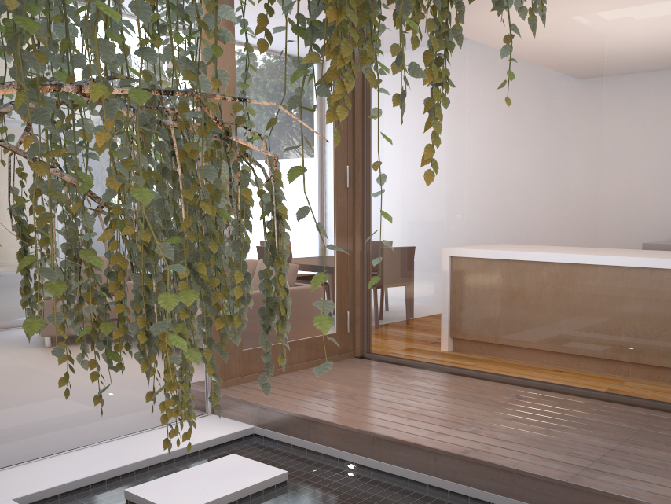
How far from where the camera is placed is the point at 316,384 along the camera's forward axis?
411cm

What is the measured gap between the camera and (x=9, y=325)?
11.4 feet

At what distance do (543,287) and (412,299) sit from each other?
1.03 meters

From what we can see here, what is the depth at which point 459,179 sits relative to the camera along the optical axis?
414cm

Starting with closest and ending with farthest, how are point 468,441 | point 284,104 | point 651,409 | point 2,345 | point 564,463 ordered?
point 564,463 → point 468,441 → point 651,409 → point 2,345 → point 284,104

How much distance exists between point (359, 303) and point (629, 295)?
6.65ft

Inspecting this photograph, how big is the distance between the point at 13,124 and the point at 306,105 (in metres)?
1.58

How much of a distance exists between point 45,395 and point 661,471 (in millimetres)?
2829

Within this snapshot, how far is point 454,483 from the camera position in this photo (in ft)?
9.17

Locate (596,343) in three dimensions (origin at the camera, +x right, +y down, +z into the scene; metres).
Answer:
(1.42, 0.50, 3.44)

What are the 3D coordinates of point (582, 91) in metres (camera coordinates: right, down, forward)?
(1.29, -0.89, 3.47)

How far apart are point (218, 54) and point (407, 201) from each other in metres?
3.45

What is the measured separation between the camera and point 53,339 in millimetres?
3581

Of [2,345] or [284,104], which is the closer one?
[2,345]

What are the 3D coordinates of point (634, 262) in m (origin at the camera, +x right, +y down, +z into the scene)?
(1.54, 0.04, 3.26)

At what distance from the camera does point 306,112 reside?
14.7 ft

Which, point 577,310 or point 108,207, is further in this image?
point 577,310

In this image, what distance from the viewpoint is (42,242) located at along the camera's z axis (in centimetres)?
170

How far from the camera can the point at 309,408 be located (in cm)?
361

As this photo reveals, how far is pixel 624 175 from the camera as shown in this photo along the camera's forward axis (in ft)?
10.8

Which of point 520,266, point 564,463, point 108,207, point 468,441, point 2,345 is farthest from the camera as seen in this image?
point 520,266

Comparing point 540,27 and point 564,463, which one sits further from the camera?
point 540,27

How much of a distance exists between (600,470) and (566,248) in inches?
58.1
